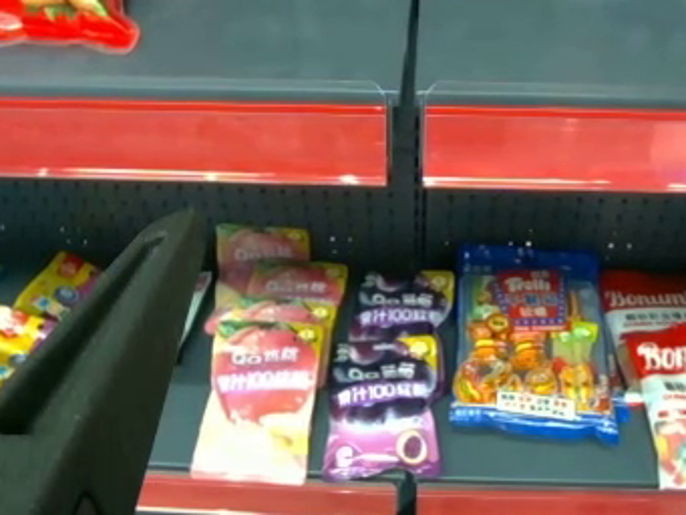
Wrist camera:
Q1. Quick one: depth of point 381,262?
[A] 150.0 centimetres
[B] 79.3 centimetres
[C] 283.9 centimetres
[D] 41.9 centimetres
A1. [B] 79.3 centimetres

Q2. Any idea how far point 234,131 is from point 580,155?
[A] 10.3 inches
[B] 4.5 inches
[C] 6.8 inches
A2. [C] 6.8 inches

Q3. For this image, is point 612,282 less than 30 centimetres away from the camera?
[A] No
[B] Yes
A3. [A] No

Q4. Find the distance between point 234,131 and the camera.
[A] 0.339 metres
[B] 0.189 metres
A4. [A] 0.339 metres

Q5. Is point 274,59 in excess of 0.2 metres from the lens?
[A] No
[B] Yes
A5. [B] Yes

